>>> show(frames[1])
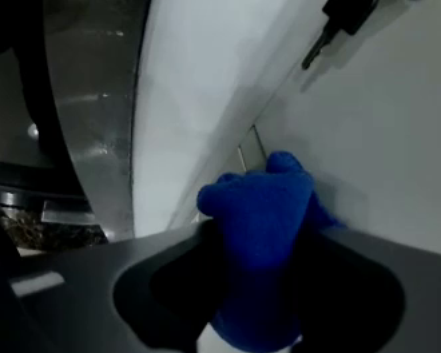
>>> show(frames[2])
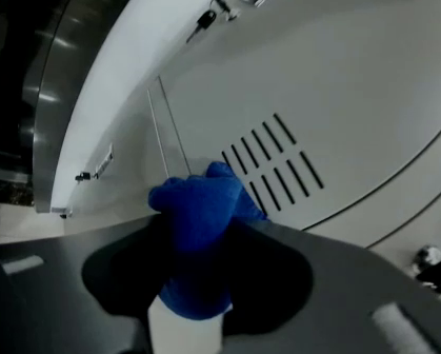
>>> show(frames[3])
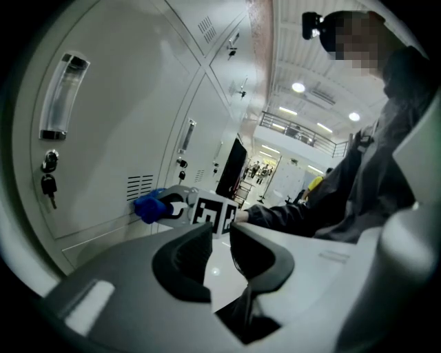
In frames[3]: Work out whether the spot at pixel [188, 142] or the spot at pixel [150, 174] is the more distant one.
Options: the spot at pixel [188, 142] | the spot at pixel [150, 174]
the spot at pixel [188, 142]
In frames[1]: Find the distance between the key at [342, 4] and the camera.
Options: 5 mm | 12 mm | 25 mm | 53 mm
53 mm
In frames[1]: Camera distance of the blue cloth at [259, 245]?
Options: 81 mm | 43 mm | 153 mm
81 mm
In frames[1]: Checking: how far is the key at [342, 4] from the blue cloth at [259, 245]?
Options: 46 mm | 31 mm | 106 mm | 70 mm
106 mm
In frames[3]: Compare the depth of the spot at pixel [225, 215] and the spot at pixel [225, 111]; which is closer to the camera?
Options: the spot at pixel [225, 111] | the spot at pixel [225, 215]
the spot at pixel [225, 215]
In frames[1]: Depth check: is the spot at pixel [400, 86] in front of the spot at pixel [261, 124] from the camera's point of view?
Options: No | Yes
Yes
